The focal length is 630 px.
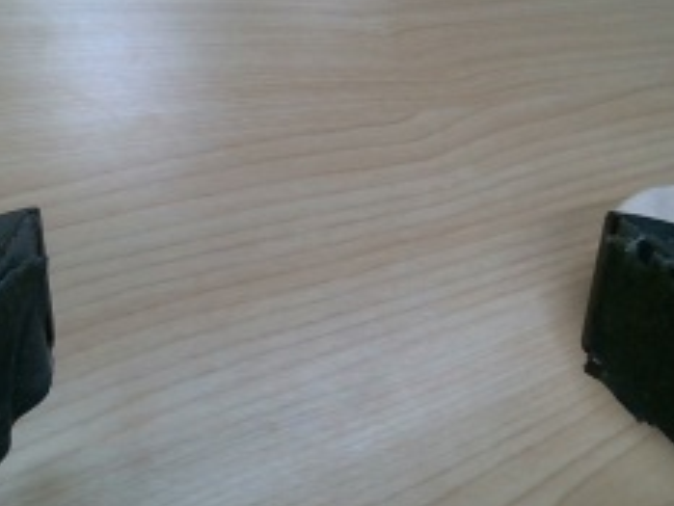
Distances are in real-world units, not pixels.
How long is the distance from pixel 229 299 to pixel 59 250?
4.4 centimetres

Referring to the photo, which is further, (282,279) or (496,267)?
(496,267)

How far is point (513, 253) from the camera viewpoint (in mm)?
197

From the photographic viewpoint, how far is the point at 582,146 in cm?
24.7

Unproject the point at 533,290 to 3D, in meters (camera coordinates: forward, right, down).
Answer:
(0.189, 0.055, 0.011)

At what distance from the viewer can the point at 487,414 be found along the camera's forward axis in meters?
0.16

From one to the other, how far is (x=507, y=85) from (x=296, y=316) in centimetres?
15.4

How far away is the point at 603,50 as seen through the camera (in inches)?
12.06

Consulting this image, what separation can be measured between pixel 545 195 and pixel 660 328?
0.14 meters

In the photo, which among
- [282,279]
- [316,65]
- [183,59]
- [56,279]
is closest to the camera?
[56,279]

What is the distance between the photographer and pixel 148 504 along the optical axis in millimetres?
118

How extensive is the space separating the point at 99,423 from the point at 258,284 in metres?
0.05

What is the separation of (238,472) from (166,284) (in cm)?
4.8

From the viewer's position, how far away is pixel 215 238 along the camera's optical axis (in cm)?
16.5

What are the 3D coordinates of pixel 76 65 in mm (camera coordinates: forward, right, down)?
(192, -84, -61)

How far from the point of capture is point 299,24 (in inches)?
9.72

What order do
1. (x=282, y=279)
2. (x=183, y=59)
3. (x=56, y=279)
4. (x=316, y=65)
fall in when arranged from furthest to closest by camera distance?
(x=316, y=65) > (x=183, y=59) > (x=282, y=279) > (x=56, y=279)

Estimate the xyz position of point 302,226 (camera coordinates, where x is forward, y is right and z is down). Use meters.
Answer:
(0.177, -0.010, -0.007)

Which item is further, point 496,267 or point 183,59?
point 183,59

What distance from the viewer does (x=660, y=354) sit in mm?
88

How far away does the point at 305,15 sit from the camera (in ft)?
0.83

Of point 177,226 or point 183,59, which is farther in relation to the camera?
point 183,59

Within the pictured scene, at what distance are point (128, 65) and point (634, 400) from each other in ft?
0.57
